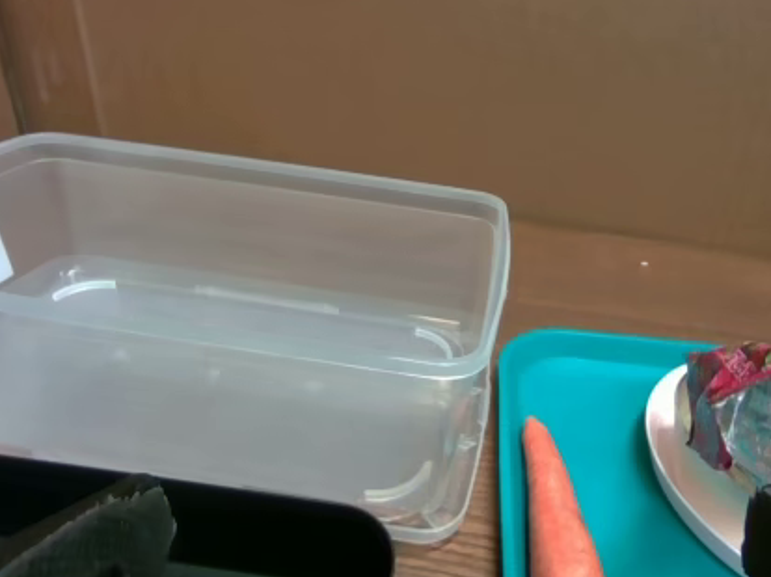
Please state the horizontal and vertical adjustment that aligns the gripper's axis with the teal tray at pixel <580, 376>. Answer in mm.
78 mm right / 149 mm down
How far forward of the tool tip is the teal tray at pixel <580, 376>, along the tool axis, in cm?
~25.9 cm
